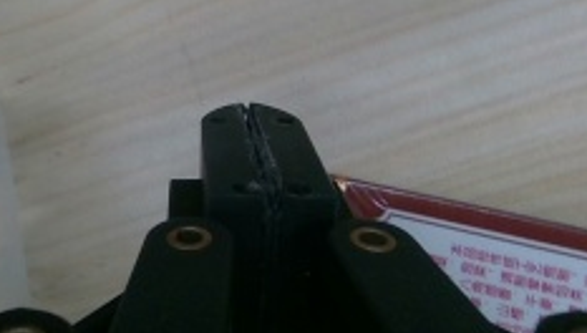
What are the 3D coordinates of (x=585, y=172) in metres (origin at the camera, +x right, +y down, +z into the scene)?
(0.064, 0.001, 0.134)

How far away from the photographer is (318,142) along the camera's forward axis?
5.52 inches

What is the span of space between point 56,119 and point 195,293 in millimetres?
107

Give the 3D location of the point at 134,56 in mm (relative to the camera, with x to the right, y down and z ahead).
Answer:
(-46, -31, 150)

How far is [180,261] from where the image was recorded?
0.215 ft

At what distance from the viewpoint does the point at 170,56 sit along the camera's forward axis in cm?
14.9

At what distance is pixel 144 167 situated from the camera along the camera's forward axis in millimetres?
142

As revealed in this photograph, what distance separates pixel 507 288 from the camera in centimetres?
12.6

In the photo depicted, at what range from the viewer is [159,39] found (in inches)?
5.95

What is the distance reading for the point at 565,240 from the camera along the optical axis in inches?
5.14

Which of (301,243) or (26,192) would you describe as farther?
(26,192)

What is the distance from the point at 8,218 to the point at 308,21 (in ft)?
0.32

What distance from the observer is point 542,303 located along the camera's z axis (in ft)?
0.40

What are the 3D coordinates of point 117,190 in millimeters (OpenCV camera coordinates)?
(-47, 7, 140)

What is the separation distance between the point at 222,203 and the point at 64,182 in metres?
0.08

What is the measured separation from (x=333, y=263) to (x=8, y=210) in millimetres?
102

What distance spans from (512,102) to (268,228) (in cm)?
8.6

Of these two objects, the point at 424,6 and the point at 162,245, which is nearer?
the point at 162,245

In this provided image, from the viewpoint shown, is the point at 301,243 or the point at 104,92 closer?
the point at 301,243

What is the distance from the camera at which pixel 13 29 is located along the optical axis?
156mm
